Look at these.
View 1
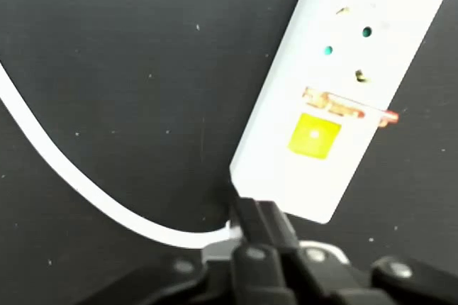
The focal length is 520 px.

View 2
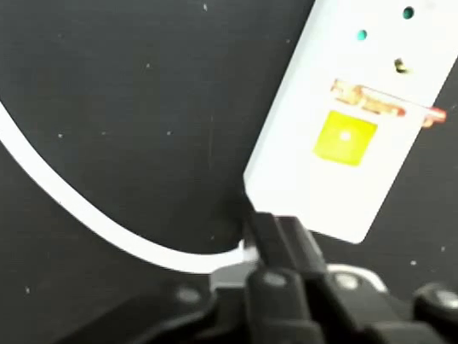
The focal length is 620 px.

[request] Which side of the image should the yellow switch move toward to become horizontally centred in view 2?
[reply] left
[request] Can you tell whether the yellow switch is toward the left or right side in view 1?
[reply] right
